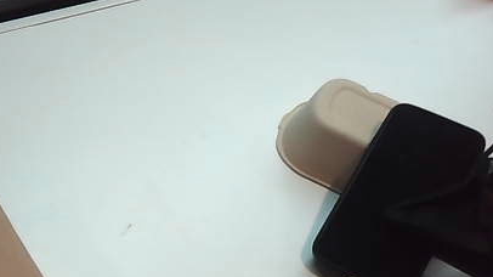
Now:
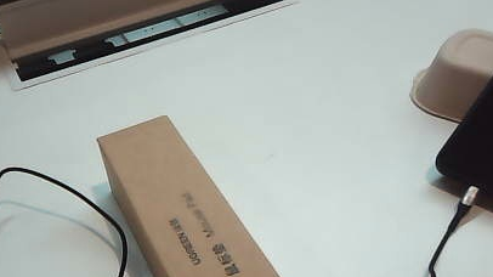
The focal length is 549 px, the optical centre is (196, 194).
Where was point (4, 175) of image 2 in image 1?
out of view
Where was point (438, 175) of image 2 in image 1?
[312, 258]
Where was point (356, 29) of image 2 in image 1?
[215, 46]
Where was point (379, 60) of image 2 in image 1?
[242, 92]
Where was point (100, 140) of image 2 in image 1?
out of view
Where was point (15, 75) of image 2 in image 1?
out of view
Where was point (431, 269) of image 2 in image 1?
out of view
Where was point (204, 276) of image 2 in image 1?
out of view
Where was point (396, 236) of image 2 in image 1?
out of view
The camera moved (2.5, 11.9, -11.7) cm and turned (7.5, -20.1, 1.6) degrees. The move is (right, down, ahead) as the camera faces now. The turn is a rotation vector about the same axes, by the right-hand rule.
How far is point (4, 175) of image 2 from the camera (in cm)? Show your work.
Match in image 1: out of view, so can't triangulate
Estimated depth ≈ 54.5 cm
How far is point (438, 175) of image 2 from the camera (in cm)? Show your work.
Match in image 1: (312, 258)
Lens distortion: small
Without the rotation = (312, 258) rotated by (-7.5, 20.1, -1.6) degrees = (550, 342)
Disparity in y = 342 − 175 = 167 px
Pixels from centre = 342 − 194 = 148 px
Depth = (focal length × move down − pixels from centre × move ahead) / disparity = (549 × 11.9 − 148 × (-11.7)) / 167 = (6533.1 − (-1731.6)) / 167 = 8264.7 / 167 = 49.5 cm
